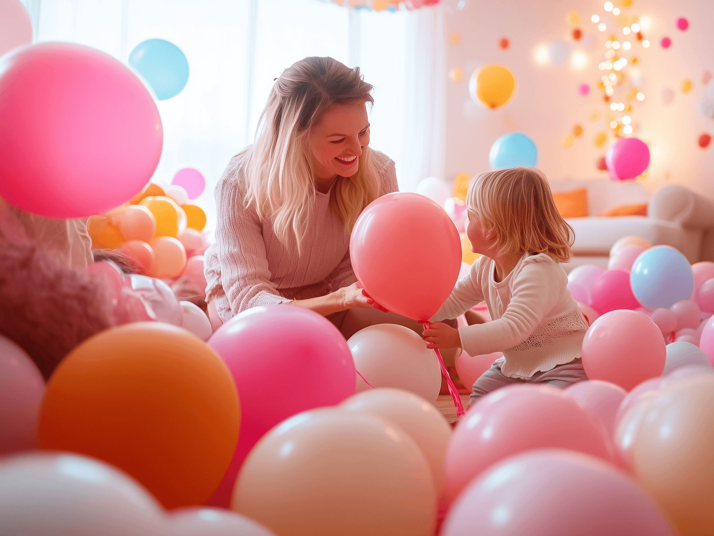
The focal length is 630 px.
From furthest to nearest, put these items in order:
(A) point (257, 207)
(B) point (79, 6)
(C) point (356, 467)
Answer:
(B) point (79, 6) > (A) point (257, 207) > (C) point (356, 467)

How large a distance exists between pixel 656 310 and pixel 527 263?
2.56 feet

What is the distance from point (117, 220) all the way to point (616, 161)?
9.72 ft

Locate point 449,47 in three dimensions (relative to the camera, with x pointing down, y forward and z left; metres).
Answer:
(-1.93, 5.42, -0.81)

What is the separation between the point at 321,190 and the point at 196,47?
321 cm

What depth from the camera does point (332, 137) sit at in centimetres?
150

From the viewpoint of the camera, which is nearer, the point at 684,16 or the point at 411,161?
the point at 684,16

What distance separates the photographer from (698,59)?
14.0 ft

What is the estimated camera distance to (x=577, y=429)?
608 mm

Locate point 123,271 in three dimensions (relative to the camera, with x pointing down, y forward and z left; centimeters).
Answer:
(1, 166, 60)

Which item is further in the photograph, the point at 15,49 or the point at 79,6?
the point at 79,6

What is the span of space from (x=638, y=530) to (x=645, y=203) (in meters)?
4.14

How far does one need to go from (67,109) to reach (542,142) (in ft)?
16.4

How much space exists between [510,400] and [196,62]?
4.33 m

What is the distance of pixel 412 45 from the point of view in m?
5.26

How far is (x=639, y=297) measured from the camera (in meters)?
2.03

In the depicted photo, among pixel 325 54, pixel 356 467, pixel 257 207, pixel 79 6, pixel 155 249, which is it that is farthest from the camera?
pixel 325 54

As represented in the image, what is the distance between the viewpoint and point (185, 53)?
440 cm

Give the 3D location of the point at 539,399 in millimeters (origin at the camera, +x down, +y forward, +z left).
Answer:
(133, 620, -184)

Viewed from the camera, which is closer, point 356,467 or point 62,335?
point 356,467

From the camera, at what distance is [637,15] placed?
15.5 feet

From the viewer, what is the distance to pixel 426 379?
3.91 ft

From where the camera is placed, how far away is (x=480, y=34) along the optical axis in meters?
5.38
